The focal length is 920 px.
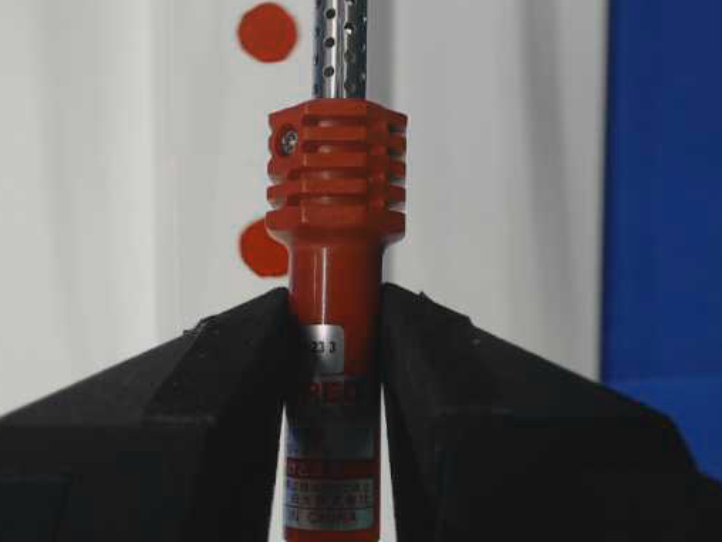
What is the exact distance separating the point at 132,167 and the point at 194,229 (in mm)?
26

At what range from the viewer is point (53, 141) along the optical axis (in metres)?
0.268

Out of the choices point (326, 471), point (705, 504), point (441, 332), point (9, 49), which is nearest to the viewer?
point (705, 504)

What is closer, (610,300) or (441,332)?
(441,332)

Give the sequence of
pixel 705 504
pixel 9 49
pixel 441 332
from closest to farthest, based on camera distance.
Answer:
pixel 705 504 → pixel 441 332 → pixel 9 49

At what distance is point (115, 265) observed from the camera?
0.277 metres

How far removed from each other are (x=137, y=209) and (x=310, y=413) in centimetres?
14.6

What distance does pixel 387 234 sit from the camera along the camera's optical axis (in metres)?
0.153

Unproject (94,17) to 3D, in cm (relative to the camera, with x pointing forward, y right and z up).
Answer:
(26.6, -7.7, 7.4)

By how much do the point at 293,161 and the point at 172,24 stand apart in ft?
0.446

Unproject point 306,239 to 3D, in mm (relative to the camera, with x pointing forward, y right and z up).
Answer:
(152, -9, 5)

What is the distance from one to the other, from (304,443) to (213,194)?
0.141 metres

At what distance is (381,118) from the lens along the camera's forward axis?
6.06 inches

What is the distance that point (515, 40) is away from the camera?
292 millimetres

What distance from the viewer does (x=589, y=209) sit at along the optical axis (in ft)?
0.999

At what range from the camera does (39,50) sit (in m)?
0.264

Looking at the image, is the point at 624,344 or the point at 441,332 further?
the point at 624,344

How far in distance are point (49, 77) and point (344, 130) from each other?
5.87 inches

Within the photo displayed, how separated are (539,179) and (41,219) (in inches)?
6.11

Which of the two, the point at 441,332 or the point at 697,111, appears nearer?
the point at 441,332

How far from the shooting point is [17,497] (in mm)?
71

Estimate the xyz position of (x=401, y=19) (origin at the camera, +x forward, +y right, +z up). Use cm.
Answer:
(28.3, 1.2, 7.7)

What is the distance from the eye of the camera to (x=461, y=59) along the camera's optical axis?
0.289 m
